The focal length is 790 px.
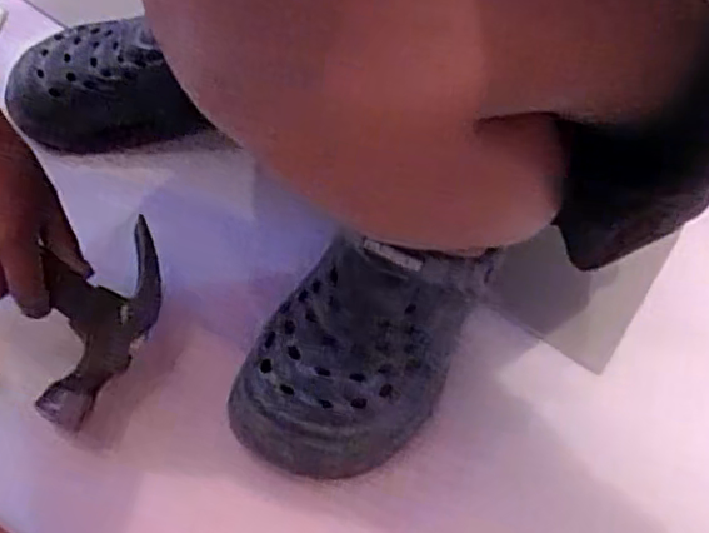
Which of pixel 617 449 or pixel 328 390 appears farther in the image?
pixel 617 449

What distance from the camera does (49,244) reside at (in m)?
0.508

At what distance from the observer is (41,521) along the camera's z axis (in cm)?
49.3

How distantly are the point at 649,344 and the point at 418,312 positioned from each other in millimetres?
214

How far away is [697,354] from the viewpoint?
645mm

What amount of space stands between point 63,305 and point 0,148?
11.2 centimetres

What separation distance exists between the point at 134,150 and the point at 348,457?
0.308m

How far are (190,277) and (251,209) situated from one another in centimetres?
8.0

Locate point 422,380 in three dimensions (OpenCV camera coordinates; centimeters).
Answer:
(4.5, 7.8, 54.9)

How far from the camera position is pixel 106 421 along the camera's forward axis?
21.22 inches

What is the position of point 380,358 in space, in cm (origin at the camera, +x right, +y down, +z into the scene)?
(1.7, 6.1, 53.2)

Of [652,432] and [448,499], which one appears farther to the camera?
[652,432]

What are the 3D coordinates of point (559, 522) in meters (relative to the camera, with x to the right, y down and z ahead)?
(0.135, 0.169, 0.544)

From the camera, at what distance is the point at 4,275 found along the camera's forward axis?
0.487 metres

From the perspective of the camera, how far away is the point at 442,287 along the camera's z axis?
55.6cm

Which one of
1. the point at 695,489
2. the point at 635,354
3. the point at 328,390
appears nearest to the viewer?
the point at 328,390

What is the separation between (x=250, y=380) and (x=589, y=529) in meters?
0.245

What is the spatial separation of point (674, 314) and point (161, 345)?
0.408 m

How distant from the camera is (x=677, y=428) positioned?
0.604 metres

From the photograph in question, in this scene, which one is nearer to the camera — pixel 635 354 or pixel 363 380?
pixel 363 380

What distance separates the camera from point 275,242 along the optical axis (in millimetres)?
646

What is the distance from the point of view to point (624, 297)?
2.165 feet

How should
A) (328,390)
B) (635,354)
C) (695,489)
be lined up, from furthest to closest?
(635,354) → (695,489) → (328,390)
